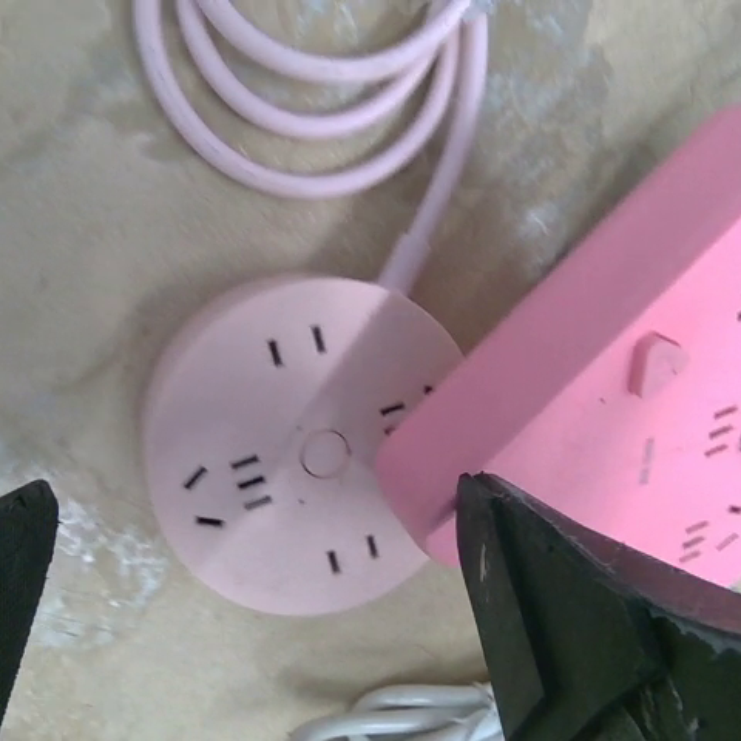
In the camera's view, shifting the gripper which way, right or left, would narrow the sideways gap to the pink triangular power strip seen at 641,402?
(1) left
(2) right
Answer: 2
Seen from the camera, does reaching the round pale pink socket seen at 284,448 from its left put the hand between the pink triangular power strip seen at 641,402 and the round pale pink socket seen at 284,448?
(1) no
(2) yes
Answer: 1
